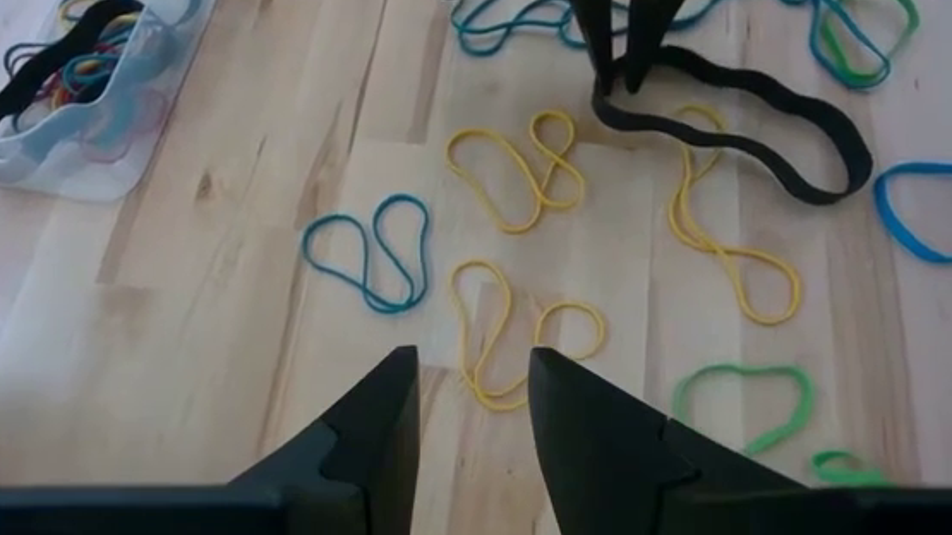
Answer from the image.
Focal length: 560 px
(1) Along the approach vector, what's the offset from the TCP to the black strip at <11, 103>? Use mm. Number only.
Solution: 258
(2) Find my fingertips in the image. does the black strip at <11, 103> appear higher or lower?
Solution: higher
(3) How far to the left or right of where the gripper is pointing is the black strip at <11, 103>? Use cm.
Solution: 26.7 to the left
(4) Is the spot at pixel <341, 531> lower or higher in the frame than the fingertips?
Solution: lower
